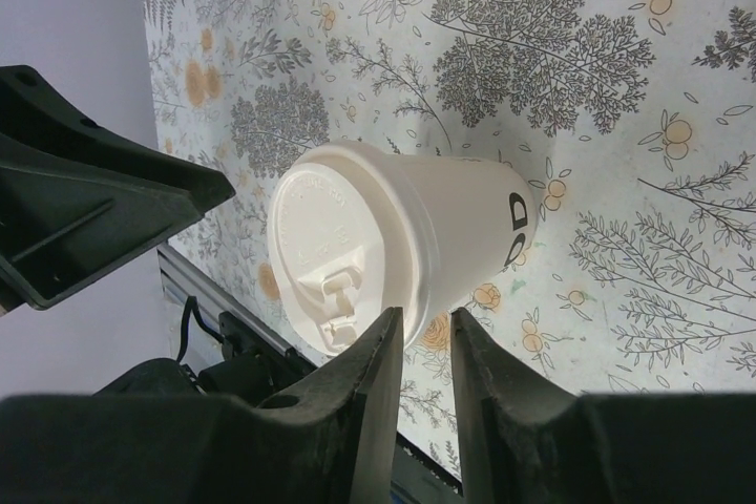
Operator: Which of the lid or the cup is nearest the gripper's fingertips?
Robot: cup
